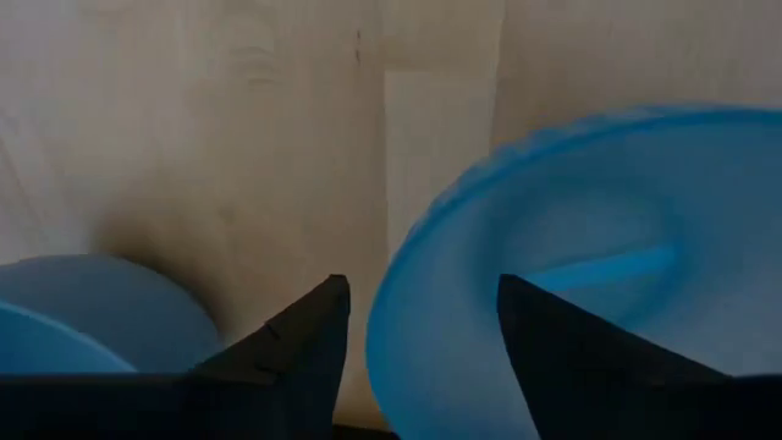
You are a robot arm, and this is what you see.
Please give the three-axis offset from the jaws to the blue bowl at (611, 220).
7.9 centimeters to the right, 0.2 centimeters up and 5.6 centimeters forward, relative to the hand.
